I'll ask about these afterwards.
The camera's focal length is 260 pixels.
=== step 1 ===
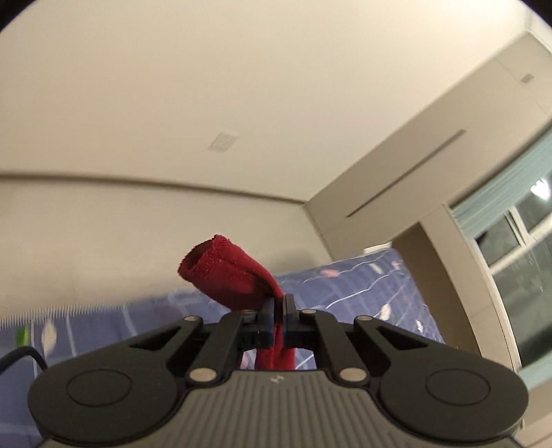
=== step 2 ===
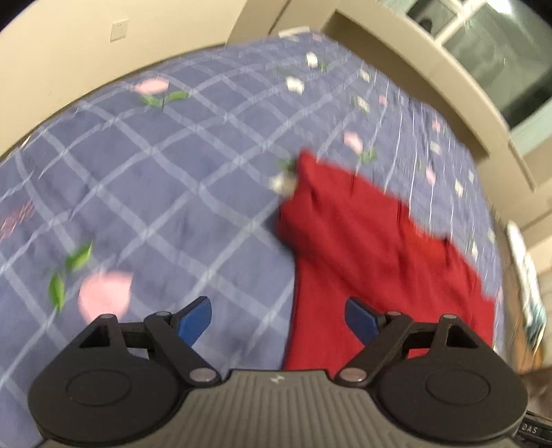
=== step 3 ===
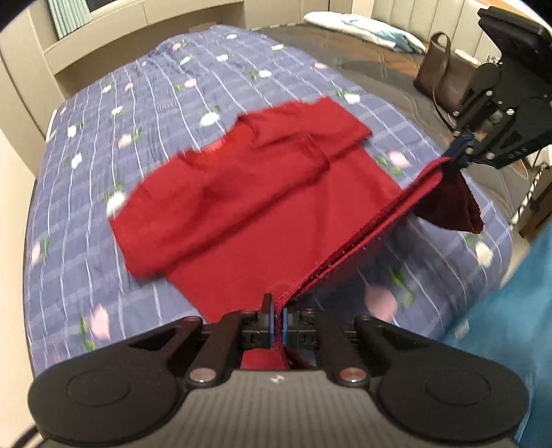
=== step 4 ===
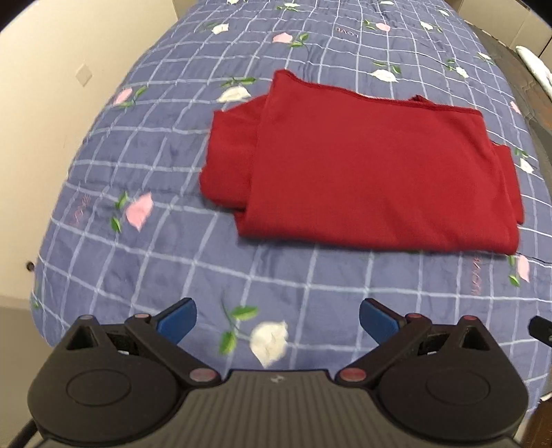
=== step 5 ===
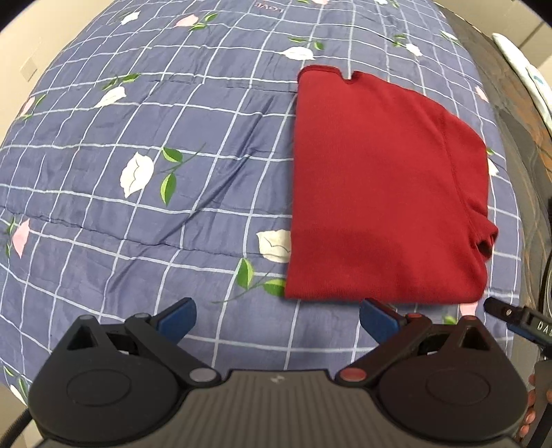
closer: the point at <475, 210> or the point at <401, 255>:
point at <401, 255>
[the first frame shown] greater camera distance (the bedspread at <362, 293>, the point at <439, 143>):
point at <439, 143>
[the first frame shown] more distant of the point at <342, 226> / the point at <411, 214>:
point at <342, 226>
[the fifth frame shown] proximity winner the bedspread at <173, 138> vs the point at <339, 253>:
point at <339, 253>
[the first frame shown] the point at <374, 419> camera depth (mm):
43
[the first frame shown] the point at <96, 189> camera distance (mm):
767
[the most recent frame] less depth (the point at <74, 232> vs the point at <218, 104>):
point at <74, 232>
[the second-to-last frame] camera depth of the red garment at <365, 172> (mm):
286
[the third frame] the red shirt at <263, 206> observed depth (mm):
373
